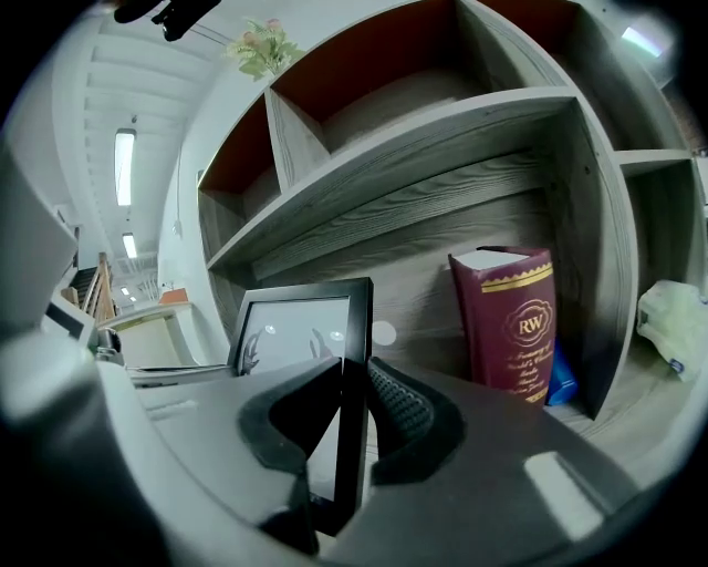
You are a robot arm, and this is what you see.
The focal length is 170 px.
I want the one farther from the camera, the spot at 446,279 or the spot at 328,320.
the spot at 446,279
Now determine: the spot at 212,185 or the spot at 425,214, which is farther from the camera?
the spot at 212,185
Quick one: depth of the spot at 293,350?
13.2 centimetres
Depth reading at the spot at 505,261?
6.6 centimetres
